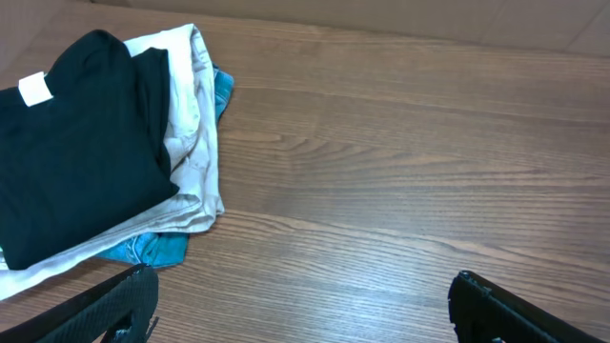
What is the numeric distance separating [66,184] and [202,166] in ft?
0.428

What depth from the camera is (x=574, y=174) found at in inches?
16.67

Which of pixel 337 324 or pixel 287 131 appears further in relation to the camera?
pixel 287 131

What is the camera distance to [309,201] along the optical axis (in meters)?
0.399

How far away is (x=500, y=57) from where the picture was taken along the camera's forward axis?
21.07 inches

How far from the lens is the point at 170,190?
0.276 meters

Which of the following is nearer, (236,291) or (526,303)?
(526,303)

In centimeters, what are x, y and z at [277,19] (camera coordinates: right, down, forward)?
(-5.3, -28.5, 57.7)

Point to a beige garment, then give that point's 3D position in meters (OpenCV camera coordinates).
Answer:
(191, 113), at (-0.133, -0.068, 0.358)

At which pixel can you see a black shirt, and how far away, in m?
(66,151), 0.281 m

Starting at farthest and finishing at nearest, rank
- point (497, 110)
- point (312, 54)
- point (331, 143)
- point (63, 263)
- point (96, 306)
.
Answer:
point (312, 54)
point (497, 110)
point (331, 143)
point (63, 263)
point (96, 306)

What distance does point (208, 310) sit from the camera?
0.335 meters

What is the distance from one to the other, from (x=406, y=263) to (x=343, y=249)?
2.96 inches

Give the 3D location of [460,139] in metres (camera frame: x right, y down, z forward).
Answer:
(0.226, -0.047, 0.450)

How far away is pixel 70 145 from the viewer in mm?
284

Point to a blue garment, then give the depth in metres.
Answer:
(152, 250), 0.330 metres

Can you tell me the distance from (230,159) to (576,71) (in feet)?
1.939

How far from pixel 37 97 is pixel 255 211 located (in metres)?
0.269

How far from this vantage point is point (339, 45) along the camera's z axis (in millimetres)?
546

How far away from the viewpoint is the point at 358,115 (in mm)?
468
